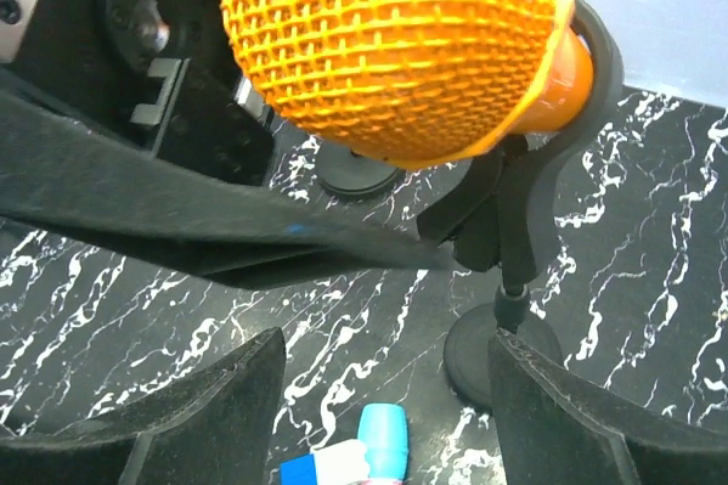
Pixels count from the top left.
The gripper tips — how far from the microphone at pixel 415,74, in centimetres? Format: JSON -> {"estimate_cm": 8.4}
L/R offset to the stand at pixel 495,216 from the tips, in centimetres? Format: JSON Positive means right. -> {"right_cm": 4.1}
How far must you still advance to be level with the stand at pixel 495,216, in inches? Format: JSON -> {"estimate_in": 2.0}
